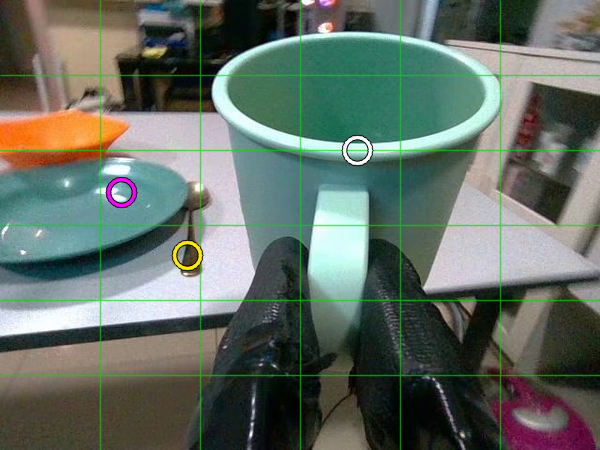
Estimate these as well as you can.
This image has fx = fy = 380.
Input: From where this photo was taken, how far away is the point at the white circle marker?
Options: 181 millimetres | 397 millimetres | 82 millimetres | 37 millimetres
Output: 82 millimetres
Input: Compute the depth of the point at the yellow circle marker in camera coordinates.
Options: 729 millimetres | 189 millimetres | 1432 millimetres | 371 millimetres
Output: 371 millimetres
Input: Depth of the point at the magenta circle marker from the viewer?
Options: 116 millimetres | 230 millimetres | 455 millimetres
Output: 455 millimetres
